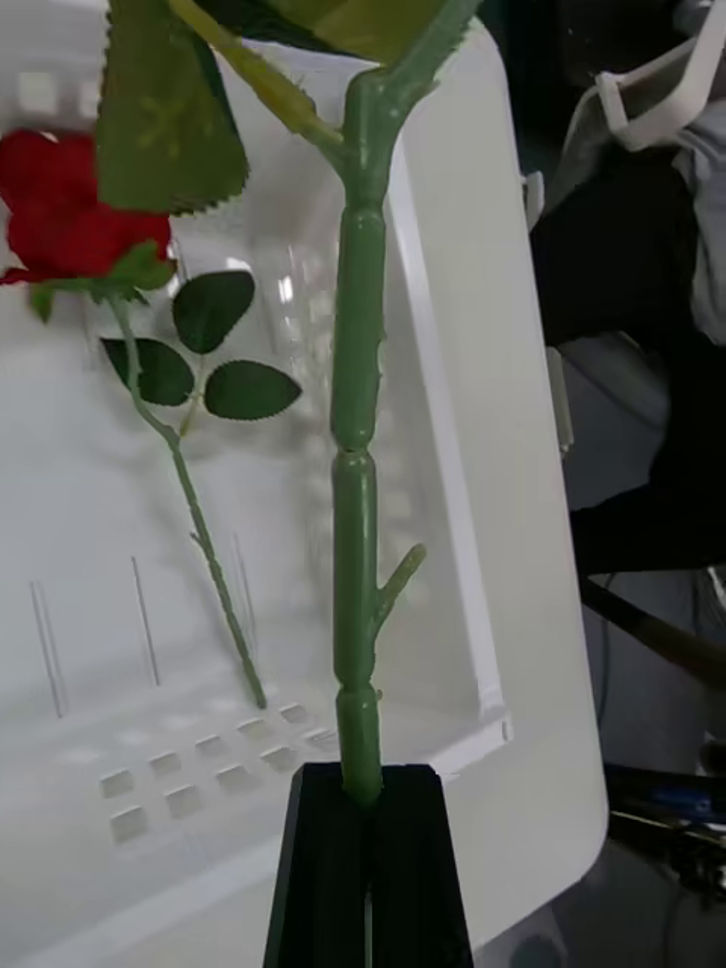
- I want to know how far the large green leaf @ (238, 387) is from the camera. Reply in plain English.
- 0.317 meters, roughly.
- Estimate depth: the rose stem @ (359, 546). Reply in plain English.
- The rose stem @ (359, 546) sits about 0.086 meters away.
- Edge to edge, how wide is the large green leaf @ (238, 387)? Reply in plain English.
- The large green leaf @ (238, 387): about 0.031 meters.
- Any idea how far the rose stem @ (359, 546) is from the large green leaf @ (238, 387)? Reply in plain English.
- Estimated: 0.247 meters.
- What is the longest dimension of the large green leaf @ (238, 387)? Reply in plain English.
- Roughly 0.052 meters at its longest.
